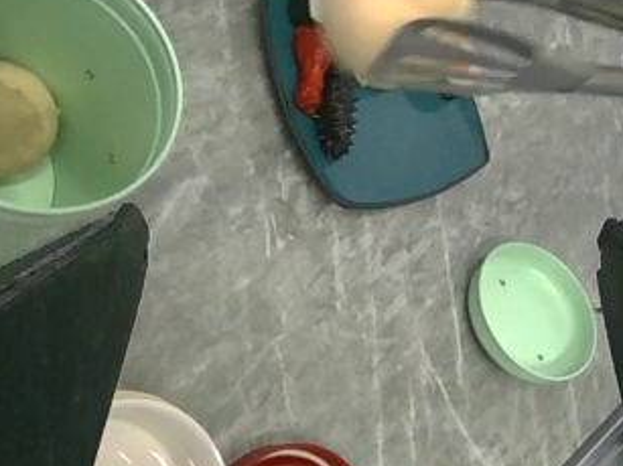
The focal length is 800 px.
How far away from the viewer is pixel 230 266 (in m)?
0.499

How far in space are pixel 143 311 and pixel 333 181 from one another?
0.488 ft

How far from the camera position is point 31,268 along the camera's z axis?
119 mm

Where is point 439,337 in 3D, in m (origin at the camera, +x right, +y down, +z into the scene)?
(0.094, 0.076, 0.587)

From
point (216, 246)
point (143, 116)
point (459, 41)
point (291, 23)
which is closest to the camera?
point (459, 41)

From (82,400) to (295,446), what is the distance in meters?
0.372

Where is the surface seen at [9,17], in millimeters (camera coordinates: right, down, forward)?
(-128, -92, 345)

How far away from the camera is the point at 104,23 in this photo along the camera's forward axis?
33.7 centimetres

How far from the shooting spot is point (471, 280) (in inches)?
24.25

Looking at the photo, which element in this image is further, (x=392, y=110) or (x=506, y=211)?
(x=506, y=211)

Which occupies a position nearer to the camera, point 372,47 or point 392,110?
point 372,47

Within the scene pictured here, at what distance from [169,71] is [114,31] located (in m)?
0.035

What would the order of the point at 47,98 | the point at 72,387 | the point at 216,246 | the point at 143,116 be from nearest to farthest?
1. the point at 72,387
2. the point at 143,116
3. the point at 47,98
4. the point at 216,246

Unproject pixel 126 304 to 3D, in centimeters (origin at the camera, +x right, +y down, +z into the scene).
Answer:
(-3.3, 1.2, 14.9)

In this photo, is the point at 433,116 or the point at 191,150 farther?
the point at 433,116

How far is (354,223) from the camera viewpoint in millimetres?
562

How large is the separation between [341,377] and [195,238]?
13.4 cm

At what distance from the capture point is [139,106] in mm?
349

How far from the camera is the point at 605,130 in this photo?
773mm

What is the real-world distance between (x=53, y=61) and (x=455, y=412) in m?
0.368

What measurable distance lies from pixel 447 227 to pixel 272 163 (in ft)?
0.525

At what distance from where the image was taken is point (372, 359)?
21.55 inches

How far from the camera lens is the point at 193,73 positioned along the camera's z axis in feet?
1.671
